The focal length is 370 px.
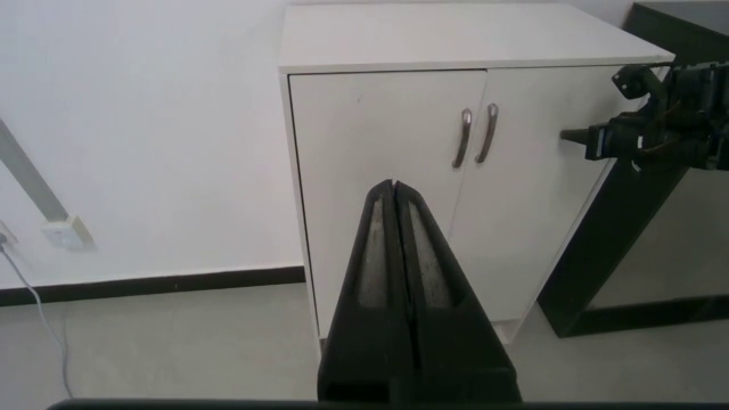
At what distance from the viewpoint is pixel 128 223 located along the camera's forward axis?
0.959 m

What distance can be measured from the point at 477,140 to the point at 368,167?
0.171m

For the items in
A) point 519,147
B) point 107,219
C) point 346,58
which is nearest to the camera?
point 346,58

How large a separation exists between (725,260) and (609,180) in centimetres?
48.4

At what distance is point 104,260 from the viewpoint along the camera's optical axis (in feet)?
3.397

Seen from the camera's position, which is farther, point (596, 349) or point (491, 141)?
point (596, 349)

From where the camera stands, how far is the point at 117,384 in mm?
968

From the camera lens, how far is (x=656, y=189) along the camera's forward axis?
72.6cm

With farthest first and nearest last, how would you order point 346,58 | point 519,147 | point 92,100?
point 92,100
point 519,147
point 346,58

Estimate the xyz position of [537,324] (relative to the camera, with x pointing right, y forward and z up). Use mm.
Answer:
(541, 1150, -352)

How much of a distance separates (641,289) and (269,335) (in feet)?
3.523

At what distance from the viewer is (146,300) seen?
3.704 feet

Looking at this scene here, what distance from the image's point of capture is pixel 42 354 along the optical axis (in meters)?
1.012

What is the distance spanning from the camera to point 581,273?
0.968 metres

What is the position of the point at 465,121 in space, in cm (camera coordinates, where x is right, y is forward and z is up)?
(14.3, 52.0, 12.6)

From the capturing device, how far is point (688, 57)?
0.642 m

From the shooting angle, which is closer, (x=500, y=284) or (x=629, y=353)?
(x=500, y=284)

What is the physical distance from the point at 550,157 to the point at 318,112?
391mm

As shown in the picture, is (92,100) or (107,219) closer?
(92,100)

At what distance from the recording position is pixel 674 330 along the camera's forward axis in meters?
1.167

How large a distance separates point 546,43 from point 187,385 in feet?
3.618

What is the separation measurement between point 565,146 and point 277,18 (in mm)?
552

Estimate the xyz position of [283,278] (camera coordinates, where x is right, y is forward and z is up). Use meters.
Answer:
(-0.254, 1.175, -0.214)
